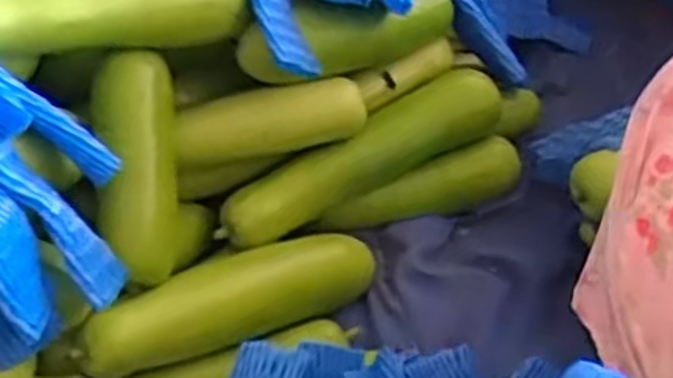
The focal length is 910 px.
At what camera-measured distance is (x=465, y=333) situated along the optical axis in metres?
0.80

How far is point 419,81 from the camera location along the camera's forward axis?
0.84 m

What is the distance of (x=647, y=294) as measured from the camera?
462 millimetres

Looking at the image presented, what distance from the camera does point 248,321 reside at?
73.5 centimetres

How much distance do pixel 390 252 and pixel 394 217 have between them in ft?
0.11

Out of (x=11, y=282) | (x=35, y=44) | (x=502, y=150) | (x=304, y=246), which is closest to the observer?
(x=11, y=282)

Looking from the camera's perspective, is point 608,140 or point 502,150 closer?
point 608,140

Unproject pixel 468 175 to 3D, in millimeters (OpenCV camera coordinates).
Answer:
(121, -13, 831)

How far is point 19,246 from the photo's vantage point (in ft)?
1.91

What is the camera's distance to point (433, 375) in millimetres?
686

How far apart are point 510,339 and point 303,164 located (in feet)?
0.78

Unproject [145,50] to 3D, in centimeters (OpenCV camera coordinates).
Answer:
(-14.3, -10.4, 69.6)

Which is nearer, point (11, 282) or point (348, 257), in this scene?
point (11, 282)

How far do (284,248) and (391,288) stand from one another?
10.9 cm

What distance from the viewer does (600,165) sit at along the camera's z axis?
708 mm

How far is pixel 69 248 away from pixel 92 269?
21mm

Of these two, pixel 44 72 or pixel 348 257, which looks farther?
pixel 348 257

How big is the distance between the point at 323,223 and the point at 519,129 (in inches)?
8.50

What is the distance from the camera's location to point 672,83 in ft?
1.58

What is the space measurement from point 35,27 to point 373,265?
13.54 inches

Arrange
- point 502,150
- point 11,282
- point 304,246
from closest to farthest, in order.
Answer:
point 11,282 < point 304,246 < point 502,150

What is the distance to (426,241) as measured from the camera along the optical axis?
2.685ft

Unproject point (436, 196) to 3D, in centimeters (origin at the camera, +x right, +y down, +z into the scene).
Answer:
(9.2, 0.7, 82.7)
